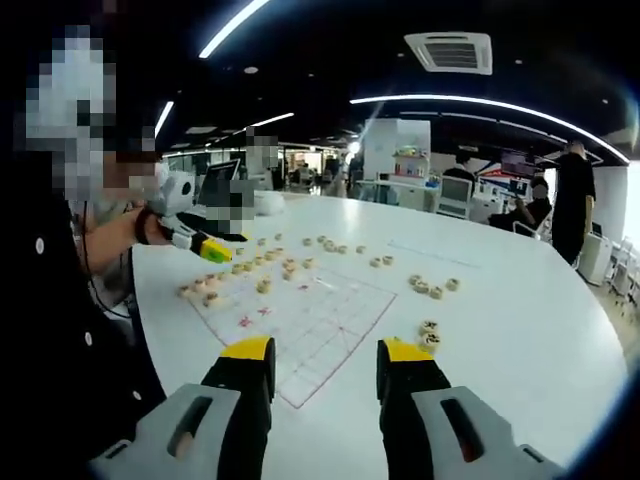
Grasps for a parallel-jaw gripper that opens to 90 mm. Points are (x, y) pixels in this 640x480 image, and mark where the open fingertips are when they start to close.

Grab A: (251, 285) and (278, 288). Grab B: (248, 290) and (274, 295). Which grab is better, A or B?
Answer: A

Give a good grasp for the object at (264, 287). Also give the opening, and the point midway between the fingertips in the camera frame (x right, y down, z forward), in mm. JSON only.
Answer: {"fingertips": [[253, 286], [275, 287]], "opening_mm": 39, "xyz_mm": [-105, 78, 342]}

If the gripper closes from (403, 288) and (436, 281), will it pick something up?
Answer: Yes

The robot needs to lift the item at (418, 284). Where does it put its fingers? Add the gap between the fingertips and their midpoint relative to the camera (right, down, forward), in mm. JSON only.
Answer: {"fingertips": [[406, 278], [442, 300]], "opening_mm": 88, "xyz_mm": [171, 84, 338]}

